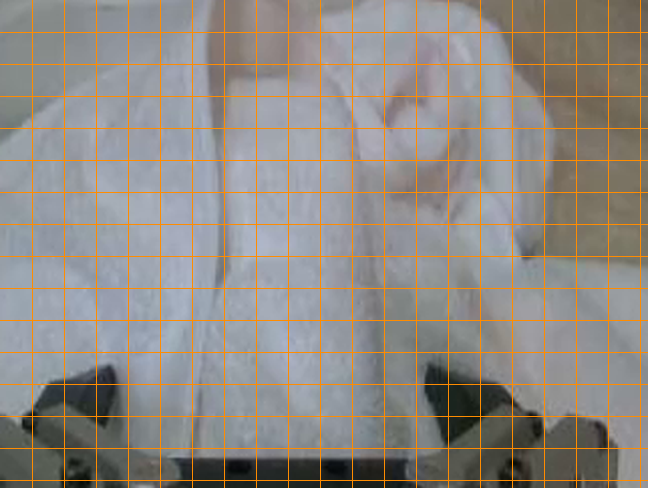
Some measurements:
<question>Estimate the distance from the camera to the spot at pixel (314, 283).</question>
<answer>About 21.2 cm from the camera.</answer>
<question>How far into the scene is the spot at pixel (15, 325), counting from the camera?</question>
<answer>Roughly 23.7 cm.</answer>
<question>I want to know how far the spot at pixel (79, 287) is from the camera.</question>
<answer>The camera is 23.8 cm from the spot at pixel (79, 287).</answer>
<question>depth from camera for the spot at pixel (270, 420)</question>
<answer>About 20.1 cm.</answer>
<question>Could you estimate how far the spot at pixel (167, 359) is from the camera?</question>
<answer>That's 21.4 cm.</answer>
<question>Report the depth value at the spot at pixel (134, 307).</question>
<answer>Depth: 22.7 cm.</answer>
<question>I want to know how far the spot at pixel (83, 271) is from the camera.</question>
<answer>The spot at pixel (83, 271) sits about 23.9 cm away.</answer>
